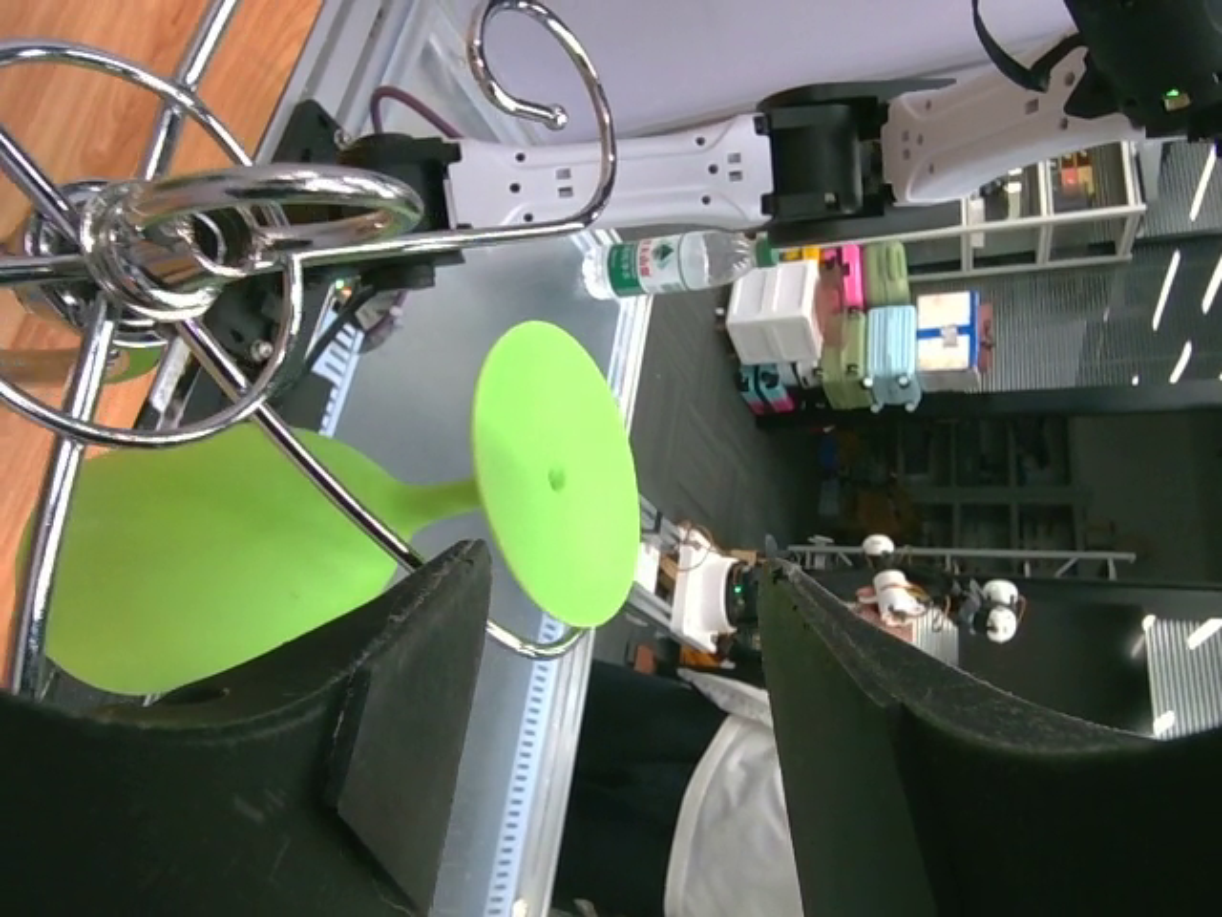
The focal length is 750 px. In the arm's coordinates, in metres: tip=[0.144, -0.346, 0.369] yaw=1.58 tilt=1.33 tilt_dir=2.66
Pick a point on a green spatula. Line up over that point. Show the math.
Green spatula: pixel (205, 554)
Spot straight below the gripper: (531, 557)
Error right in the picture: about -0.010 m
Error up in the picture: about -0.001 m
Picture right, in the arm's axes = (cos(yaw), sin(yaw)) = (cos(1.58), sin(1.58)) = (-0.009, 1.000)
Picture up, in the arm's axes = (-sin(yaw), cos(yaw)) = (-1.000, -0.009)
Move = error right * picture right + error up * picture up = -0.010 * (-0.009, 1.000) + (-0.001) * (-1.000, -0.009) = (0.001, -0.010) m
Goal = tip + move = (0.144, -0.346) + (0.001, -0.010) = (0.145, -0.356) m
Length of the move = sqrt(0.001^2 + (-0.010)^2) = 0.010 m
Lined up before the move (within 0.02 m)? 0.010 < 0.02, so yes
